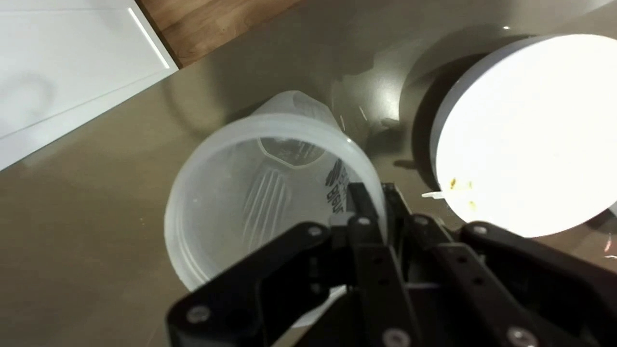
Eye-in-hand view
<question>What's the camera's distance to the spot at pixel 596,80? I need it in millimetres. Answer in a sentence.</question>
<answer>Measured from the camera, the spot at pixel 596,80 is 247 millimetres away.</answer>
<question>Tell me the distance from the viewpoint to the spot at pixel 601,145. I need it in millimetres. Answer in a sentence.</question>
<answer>Along the camera's viewing axis, the spot at pixel 601,145 is 269 millimetres out.</answer>
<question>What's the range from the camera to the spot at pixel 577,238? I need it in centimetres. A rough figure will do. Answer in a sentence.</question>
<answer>In this image, the depth of the spot at pixel 577,238 is roughly 39 centimetres.</answer>
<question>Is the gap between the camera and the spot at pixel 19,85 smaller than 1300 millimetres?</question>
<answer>Yes</answer>
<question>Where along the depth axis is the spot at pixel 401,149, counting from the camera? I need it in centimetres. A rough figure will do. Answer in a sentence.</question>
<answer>The depth of the spot at pixel 401,149 is 34 centimetres.</answer>
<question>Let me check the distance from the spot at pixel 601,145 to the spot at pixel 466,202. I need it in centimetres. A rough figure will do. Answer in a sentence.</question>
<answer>Going straight from the spot at pixel 601,145 to the spot at pixel 466,202 covers 10 centimetres.</answer>
